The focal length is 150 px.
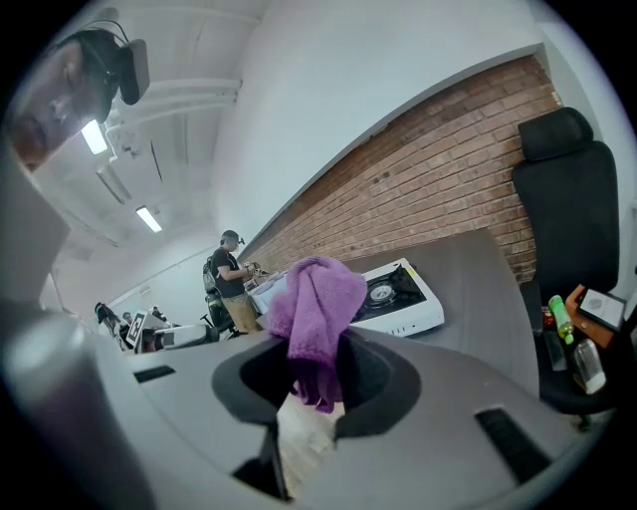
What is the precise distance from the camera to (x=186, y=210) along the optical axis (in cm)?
312.3

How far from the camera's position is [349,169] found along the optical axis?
896 mm

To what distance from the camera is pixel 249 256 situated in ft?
10.494

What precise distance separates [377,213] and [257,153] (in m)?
1.240

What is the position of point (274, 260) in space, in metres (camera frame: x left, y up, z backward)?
(0.675, -0.142, -2.306)

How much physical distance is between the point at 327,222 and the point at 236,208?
1722 mm

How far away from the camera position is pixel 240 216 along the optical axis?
217.7 cm

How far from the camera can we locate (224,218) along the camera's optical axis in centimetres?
292.7

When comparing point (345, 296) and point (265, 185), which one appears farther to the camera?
point (265, 185)

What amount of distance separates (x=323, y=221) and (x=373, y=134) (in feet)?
2.426

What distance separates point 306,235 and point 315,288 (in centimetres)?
140.9

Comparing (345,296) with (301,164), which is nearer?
(345,296)

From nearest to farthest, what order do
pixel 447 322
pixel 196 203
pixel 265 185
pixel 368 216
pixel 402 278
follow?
pixel 447 322
pixel 402 278
pixel 368 216
pixel 265 185
pixel 196 203

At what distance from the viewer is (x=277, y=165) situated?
1139mm

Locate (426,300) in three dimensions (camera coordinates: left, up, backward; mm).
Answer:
(-258, -115, -299)

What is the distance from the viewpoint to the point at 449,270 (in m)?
0.447

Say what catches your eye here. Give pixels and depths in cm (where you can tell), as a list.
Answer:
- grey table [478,279]
- brick wall [438,169]: 56.7 cm
- black office chair [562,200]
- green bottle [561,319]
- person [234,284]

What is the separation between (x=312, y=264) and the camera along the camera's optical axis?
120 millimetres
